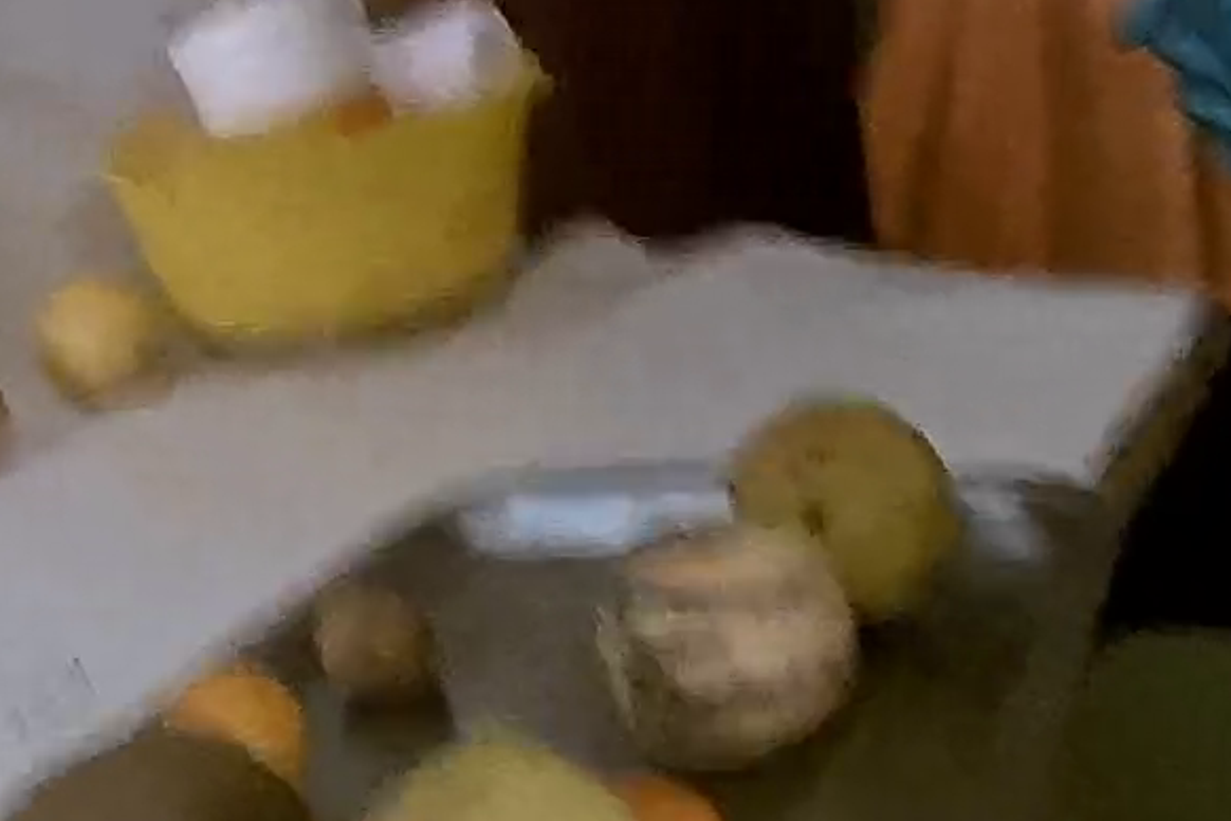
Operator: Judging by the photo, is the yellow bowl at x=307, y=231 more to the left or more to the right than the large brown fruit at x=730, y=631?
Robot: left
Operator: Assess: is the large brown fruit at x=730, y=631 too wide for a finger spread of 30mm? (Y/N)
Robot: Y
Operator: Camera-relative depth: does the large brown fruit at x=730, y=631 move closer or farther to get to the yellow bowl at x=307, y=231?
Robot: farther
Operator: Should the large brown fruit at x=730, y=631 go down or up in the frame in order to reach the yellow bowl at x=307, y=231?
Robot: up
